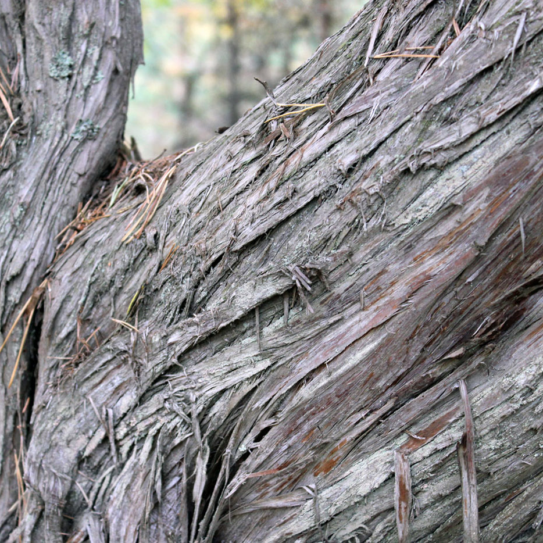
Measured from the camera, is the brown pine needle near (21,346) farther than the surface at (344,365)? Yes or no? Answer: yes
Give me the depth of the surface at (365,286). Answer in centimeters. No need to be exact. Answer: Estimated at 27 cm.
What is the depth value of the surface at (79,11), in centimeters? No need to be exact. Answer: About 35 cm.
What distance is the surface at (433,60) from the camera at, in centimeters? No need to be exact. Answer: I'd say 27 cm.
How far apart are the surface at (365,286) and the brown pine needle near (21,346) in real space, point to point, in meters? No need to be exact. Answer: That's roughly 0.18 m.
